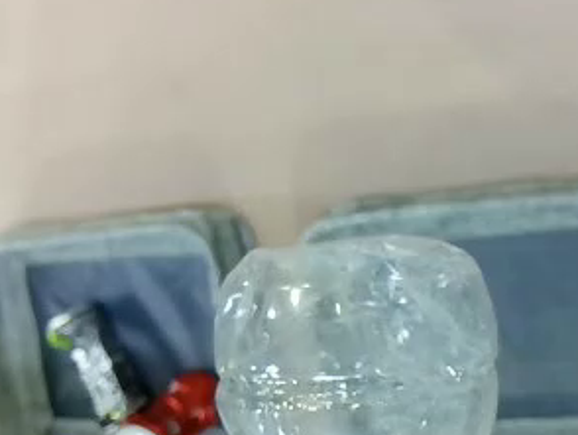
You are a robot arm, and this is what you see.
Q: Which has more distance from the camera: pixel x=407, y=302 or pixel x=146, y=311?
a. pixel x=146, y=311
b. pixel x=407, y=302
A: a.
Q: Which has more distance from the camera: pixel x=384, y=392 or pixel x=494, y=18?
a. pixel x=494, y=18
b. pixel x=384, y=392
A: a.
Q: Can you tell how far pixel x=201, y=262 is from the camera?
a. 0.618m
b. 0.957m
c. 0.400m
A: a.
